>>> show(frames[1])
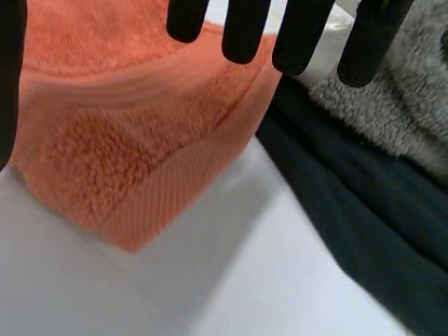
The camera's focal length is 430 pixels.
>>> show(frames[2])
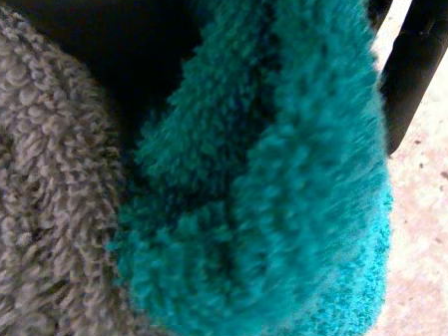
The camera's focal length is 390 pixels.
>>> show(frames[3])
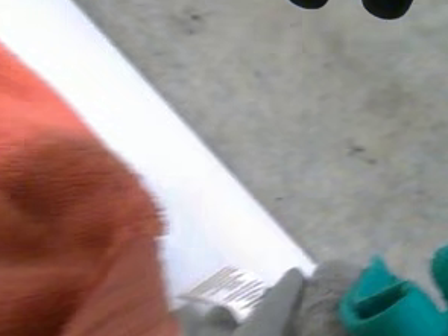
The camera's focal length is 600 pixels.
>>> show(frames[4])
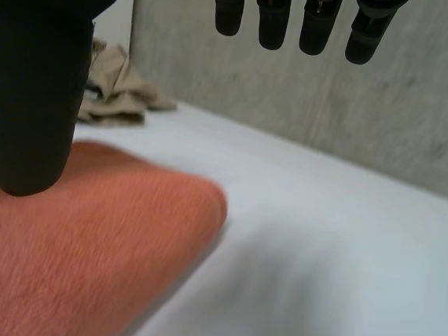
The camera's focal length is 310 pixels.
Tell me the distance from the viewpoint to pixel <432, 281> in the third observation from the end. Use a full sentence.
The camera sees pixel <432, 281> in the third observation from the end at a depth of 0.469 metres.

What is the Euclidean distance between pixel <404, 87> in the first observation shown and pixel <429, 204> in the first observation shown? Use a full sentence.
Measured point to point, pixel <404, 87> in the first observation shown and pixel <429, 204> in the first observation shown are 0.056 metres apart.

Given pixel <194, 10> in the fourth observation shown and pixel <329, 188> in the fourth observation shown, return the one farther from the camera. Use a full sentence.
Of pixel <194, 10> in the fourth observation shown and pixel <329, 188> in the fourth observation shown, the more remote from the camera is pixel <194, 10> in the fourth observation shown.

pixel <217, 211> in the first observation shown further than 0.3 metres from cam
No

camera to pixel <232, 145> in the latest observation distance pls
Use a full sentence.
The z-distance from the camera to pixel <232, 145> in the latest observation is 0.539 metres.

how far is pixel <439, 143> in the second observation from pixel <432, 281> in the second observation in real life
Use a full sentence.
Pixel <432, 281> in the second observation and pixel <439, 143> in the second observation are 0.170 metres apart.

